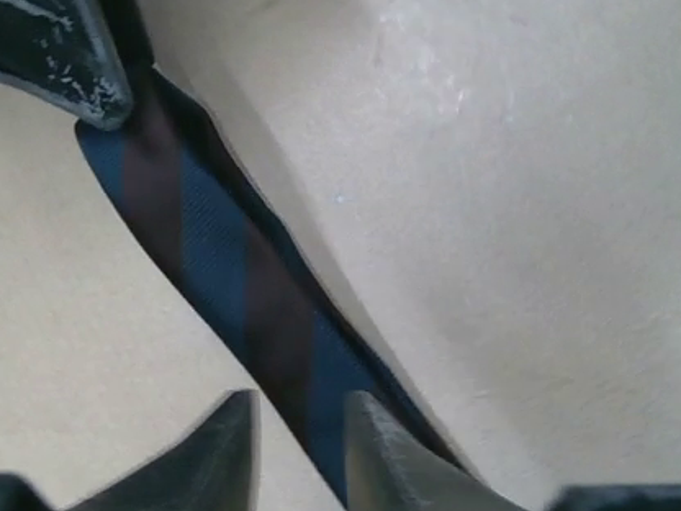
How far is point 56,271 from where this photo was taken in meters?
0.267

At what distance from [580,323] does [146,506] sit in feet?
0.503

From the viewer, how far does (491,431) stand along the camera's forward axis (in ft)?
0.697

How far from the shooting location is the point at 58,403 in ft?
0.873

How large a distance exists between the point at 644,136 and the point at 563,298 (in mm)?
50

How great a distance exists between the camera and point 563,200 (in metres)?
0.206

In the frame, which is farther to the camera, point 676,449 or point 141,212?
point 141,212

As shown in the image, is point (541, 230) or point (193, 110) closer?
point (541, 230)

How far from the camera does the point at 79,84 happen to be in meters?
0.196

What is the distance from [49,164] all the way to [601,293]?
0.203m

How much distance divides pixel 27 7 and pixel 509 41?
0.449 feet

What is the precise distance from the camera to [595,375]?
0.203m

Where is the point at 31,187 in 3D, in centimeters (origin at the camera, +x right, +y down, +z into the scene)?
(-12.1, -2.7, 27.2)

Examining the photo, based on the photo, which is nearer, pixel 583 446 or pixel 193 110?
pixel 583 446

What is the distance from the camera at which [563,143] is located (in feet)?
0.678

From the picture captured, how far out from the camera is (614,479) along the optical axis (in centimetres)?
20.1

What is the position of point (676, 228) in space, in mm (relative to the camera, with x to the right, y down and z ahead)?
(91, -8, 197)
